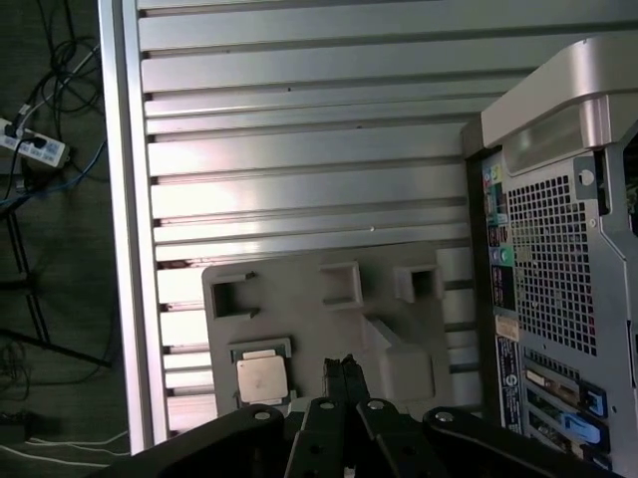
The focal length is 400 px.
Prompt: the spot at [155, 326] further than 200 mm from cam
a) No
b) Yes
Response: b

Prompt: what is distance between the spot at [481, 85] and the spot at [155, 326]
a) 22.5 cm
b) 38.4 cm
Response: b

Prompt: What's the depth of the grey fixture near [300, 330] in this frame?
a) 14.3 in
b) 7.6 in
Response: a

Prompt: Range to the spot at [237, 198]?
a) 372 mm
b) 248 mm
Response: a

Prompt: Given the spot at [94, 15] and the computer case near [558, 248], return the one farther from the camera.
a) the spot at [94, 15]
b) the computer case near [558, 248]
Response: a

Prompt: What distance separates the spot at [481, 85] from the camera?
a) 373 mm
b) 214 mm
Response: a

